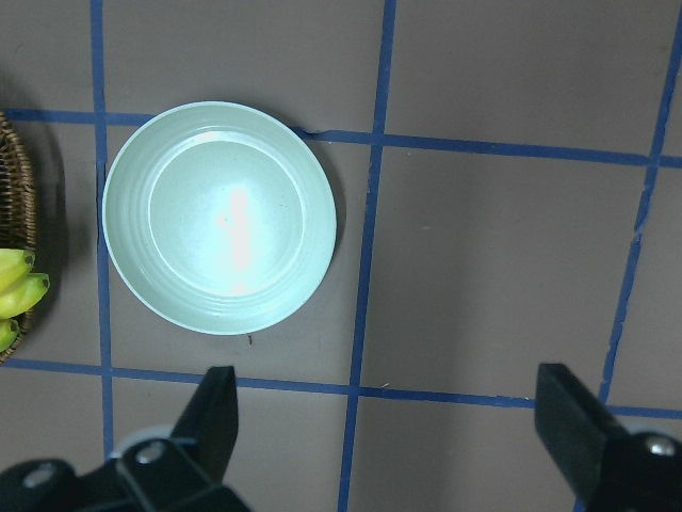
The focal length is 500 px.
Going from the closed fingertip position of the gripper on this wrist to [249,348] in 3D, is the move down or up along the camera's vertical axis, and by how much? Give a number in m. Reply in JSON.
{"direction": "down", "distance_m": 0.050}

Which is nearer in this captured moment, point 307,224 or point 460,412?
point 307,224

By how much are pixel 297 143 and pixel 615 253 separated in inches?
11.75

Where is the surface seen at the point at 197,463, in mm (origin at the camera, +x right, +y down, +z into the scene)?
(-33, 45, 108)

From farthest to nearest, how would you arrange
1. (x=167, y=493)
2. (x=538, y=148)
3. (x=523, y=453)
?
1. (x=523, y=453)
2. (x=538, y=148)
3. (x=167, y=493)

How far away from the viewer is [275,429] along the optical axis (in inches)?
19.38

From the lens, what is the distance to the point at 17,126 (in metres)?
0.43

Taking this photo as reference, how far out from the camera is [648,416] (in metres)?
0.48

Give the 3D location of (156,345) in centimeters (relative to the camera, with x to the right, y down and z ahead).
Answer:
(-18.4, 8.6, 47.4)

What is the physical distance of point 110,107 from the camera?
1.396 feet

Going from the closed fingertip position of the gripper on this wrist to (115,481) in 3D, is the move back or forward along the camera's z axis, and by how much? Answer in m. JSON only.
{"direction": "back", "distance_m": 0.066}

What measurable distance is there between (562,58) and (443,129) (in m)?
0.11

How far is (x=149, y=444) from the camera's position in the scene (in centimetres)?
10.1

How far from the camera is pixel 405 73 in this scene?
0.42m

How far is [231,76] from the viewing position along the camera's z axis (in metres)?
0.42

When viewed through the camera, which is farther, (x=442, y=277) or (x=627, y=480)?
(x=442, y=277)

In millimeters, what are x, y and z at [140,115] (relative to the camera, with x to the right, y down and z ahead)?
(-180, -119, 426)

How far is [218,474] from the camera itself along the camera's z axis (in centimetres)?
12.3

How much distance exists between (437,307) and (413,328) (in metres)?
0.03

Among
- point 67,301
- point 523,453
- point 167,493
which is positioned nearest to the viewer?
point 167,493

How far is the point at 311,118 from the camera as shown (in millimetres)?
425

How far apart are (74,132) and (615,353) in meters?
0.53

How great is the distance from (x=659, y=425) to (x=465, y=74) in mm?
385

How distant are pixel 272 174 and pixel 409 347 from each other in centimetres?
20.4

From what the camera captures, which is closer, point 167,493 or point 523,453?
point 167,493

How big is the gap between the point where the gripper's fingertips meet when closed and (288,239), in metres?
0.29

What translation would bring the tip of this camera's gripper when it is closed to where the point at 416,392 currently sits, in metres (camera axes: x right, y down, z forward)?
(0.053, 0.094, 0.322)
